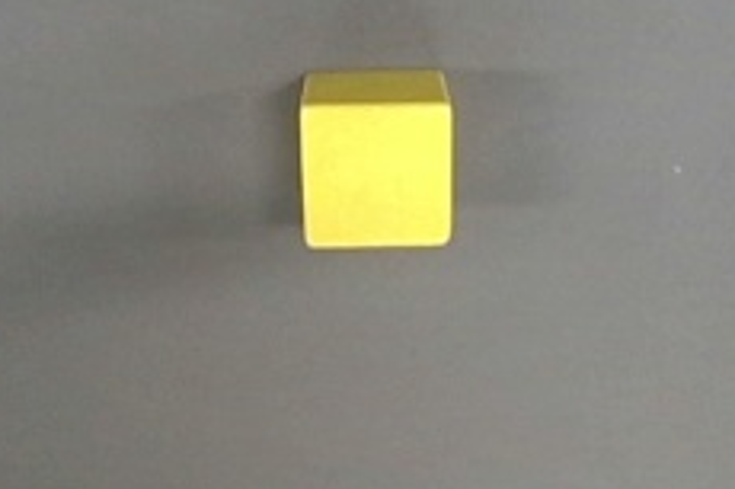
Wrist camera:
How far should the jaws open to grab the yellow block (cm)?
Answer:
5.2cm
